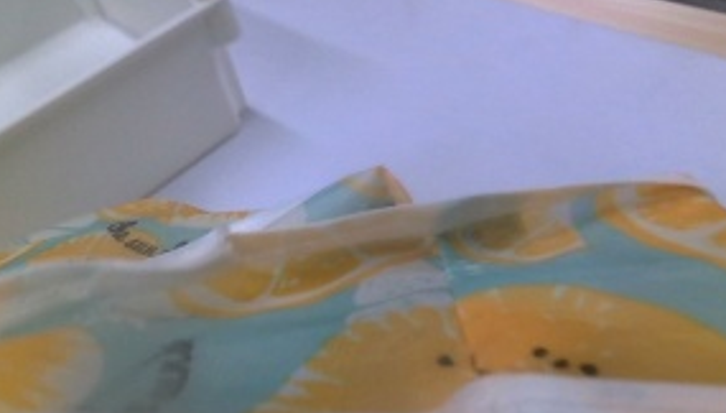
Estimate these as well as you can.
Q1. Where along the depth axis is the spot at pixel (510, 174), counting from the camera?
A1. The spot at pixel (510, 174) sits about 26.6 centimeters away.

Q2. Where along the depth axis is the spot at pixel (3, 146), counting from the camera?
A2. The spot at pixel (3, 146) sits about 24.2 centimeters away.

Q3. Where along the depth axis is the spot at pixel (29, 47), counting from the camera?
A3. The spot at pixel (29, 47) sits about 46.2 centimeters away.

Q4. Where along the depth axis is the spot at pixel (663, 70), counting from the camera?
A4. The spot at pixel (663, 70) sits about 29.1 centimeters away.

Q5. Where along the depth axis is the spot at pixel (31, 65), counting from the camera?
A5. The spot at pixel (31, 65) sits about 46.1 centimeters away.

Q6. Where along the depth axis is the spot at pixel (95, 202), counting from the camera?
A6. The spot at pixel (95, 202) sits about 28.8 centimeters away.

